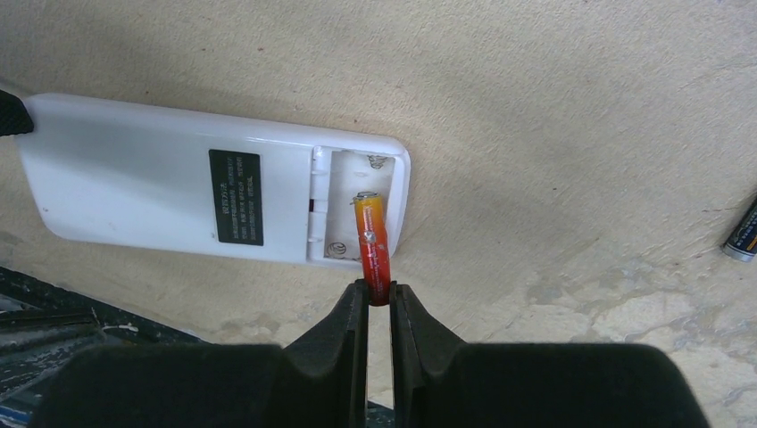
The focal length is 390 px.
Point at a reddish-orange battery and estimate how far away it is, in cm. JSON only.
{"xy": [369, 207], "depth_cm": 13.9}
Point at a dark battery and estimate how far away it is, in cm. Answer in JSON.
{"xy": [739, 247], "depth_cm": 15.6}
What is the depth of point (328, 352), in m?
0.079
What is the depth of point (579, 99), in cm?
13.8
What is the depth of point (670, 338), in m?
0.188
